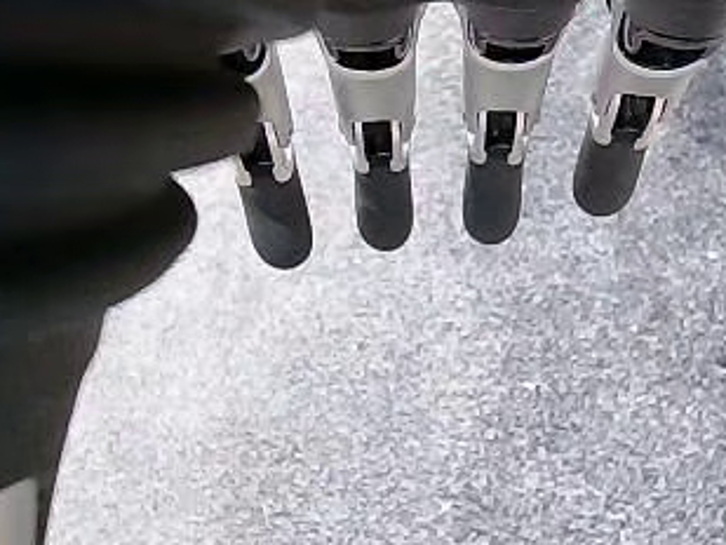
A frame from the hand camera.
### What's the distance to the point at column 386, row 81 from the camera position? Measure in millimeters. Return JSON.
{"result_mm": 149}

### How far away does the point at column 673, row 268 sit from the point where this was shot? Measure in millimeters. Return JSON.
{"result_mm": 606}

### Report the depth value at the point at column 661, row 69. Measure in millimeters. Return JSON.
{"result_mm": 152}

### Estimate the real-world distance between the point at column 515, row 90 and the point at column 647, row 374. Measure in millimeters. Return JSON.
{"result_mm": 466}

